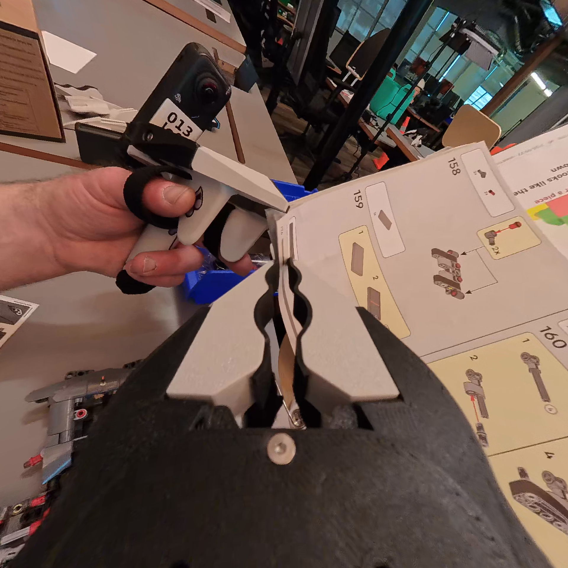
Query: I'd like the distance from the camera to the grey table at 77,322.
Result: 28.3 cm
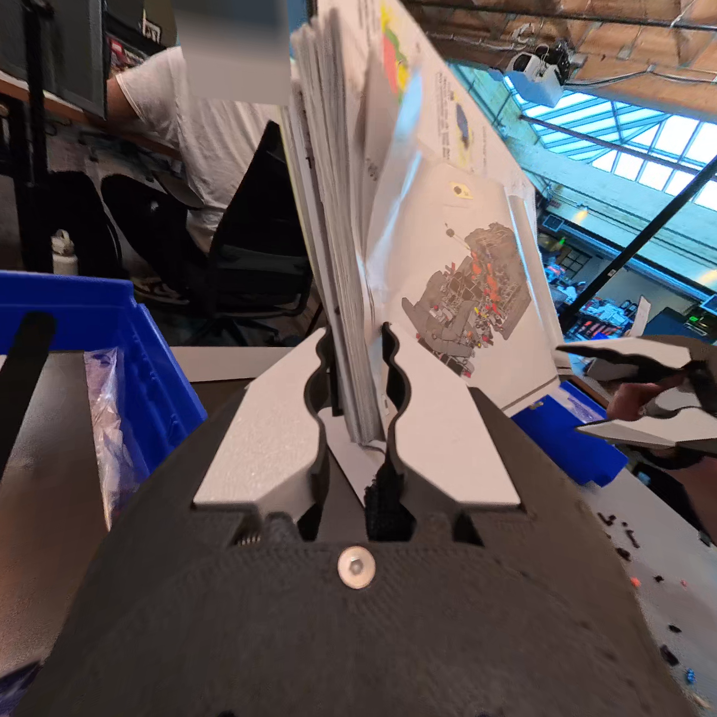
Query: I'd like the distance from the camera to the bin at 116,349.
Result: 26.1 cm
